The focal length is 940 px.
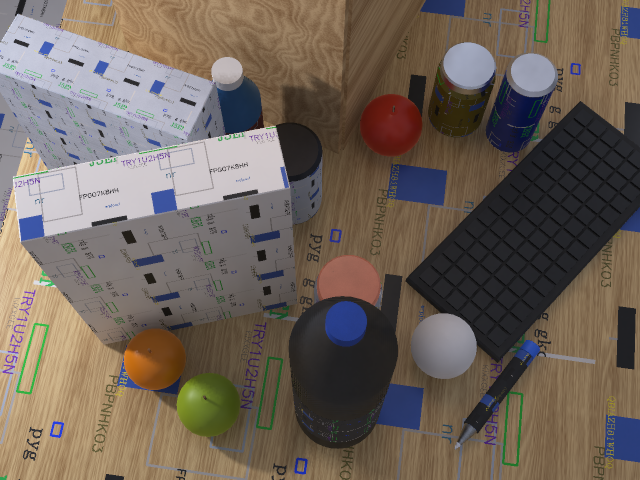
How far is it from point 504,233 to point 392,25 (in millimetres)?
257

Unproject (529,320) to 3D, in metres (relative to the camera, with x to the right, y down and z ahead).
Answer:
(0.220, 0.085, 0.992)

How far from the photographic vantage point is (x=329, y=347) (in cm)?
70.4

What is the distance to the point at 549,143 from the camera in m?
1.064

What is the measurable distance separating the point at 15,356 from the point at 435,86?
53.2 centimetres

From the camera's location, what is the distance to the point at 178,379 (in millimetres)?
982

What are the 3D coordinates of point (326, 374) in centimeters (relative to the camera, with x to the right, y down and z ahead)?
(0.5, 10.3, 72.2)

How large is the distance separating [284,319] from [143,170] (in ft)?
1.050

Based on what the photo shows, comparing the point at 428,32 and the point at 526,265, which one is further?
the point at 428,32

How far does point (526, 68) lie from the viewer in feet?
3.163

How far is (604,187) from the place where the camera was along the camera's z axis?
1.045 m

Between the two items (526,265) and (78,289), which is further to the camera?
(526,265)

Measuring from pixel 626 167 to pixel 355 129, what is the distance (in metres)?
0.307

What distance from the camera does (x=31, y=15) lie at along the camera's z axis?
204.9 centimetres

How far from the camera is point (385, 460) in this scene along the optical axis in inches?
37.52

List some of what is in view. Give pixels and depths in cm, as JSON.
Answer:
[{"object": "box", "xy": [165, 233], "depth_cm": 75.9}, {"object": "bottle", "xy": [341, 369], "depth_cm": 71.5}]

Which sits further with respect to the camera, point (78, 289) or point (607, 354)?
point (607, 354)

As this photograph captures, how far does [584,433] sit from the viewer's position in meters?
0.964
